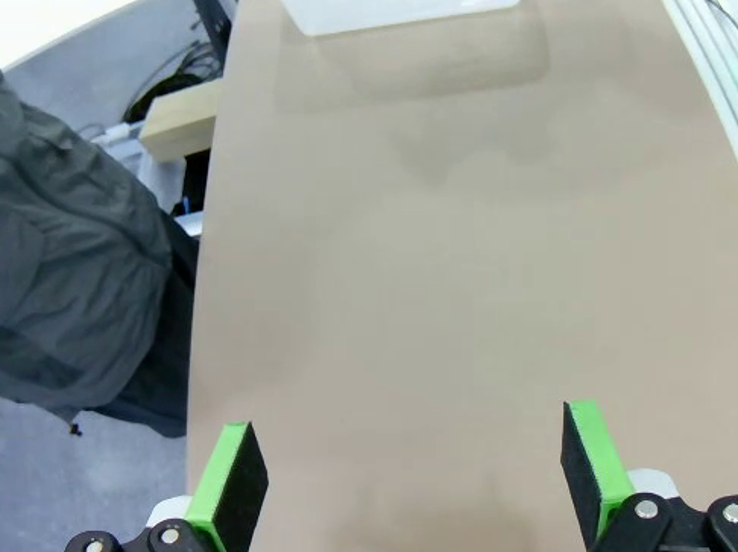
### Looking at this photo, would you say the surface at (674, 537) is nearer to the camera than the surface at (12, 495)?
yep

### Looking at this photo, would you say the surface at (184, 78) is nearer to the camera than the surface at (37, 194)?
nope

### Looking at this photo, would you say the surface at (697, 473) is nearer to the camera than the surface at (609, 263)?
yep

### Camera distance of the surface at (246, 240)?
about 23.2 inches

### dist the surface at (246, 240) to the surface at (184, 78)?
about 68.2 inches

